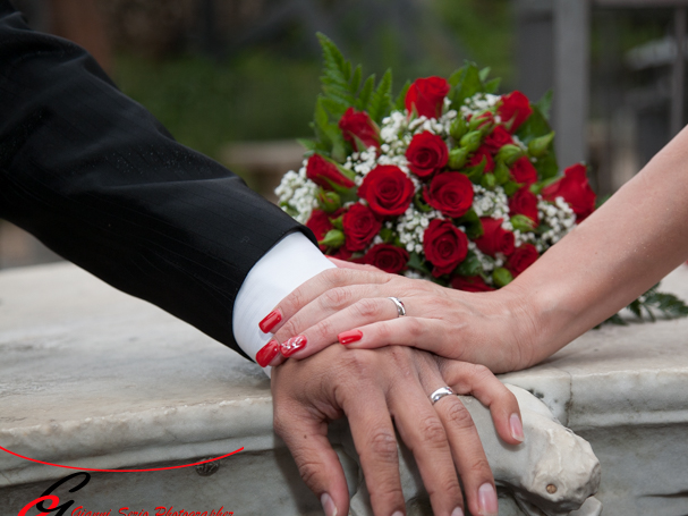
Tell me if the white shirt cuff @ (273,287) is nearer to the camera than 140 cm.
A: Yes
B: No
-> A
What's the z-distance of the bouquet of red roses @ (432,177) from the camera?
A: 39 cm
B: 18 cm
C: 172 cm
D: 82 cm
-> D
Looking at this photo, would you say point (287,194) is nearer to the camera than point (429,395)?
A: No
B: Yes
-> A
How far would I have to move to get from the white shirt cuff @ (273,287) to point (287,194) in a straight line?
A: 21 cm
B: 40 cm
-> A
Quick one: depth of point (244,414)?
A: 267 cm
B: 65 cm
C: 542 cm
D: 132 cm
-> B
